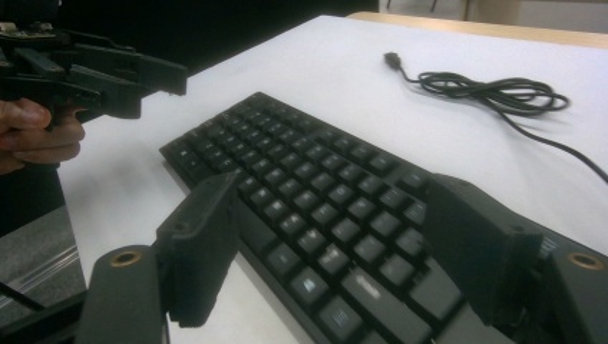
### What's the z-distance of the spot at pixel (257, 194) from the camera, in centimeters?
22.8

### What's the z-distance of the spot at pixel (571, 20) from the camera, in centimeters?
154.8

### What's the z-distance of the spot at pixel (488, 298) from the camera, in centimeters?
7.0

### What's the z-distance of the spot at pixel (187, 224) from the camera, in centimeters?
7.1

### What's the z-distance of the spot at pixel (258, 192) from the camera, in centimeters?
22.9

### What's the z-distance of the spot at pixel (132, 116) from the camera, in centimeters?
19.8

